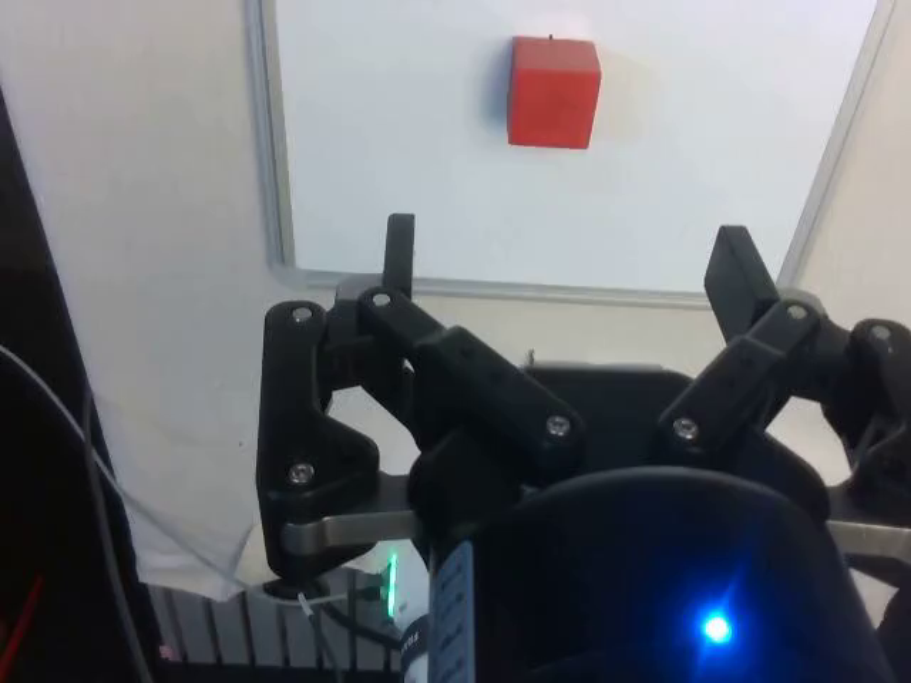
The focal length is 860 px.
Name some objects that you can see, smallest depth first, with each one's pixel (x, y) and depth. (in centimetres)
1. red cube: [555, 83], 50.1 cm
2. whiteboard: [712, 114], 57.1 cm

